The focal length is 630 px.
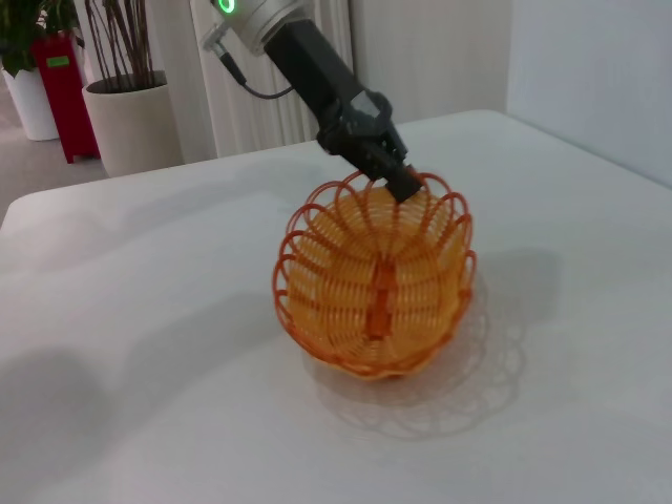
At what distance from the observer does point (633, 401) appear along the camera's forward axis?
13.79 inches

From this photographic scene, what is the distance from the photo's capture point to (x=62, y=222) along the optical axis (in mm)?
645

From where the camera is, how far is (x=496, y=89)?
126.1 centimetres

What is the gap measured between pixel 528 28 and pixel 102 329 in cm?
58.8

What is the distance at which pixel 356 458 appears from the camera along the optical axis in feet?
1.09

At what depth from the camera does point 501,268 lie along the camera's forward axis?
1.603 feet

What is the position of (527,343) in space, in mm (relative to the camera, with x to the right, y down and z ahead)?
(117, 57, 403)

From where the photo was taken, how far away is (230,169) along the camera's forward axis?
0.74 m

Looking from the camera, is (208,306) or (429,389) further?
(208,306)

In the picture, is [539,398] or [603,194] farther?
[603,194]

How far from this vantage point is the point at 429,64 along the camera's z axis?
1529mm

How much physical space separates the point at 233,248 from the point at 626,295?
316 millimetres

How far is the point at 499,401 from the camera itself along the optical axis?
1.177 ft

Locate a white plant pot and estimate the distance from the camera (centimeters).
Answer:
(131,120), 210.9 centimeters

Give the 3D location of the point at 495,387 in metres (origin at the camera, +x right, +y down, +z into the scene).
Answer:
(0.088, 0.078, 0.370)

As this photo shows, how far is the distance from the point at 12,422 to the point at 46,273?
195 millimetres

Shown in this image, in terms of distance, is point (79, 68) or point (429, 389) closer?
point (429, 389)

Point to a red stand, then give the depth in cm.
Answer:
(66, 88), 255.3 cm

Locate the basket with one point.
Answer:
(373, 285)

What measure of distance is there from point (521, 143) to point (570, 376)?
417 millimetres
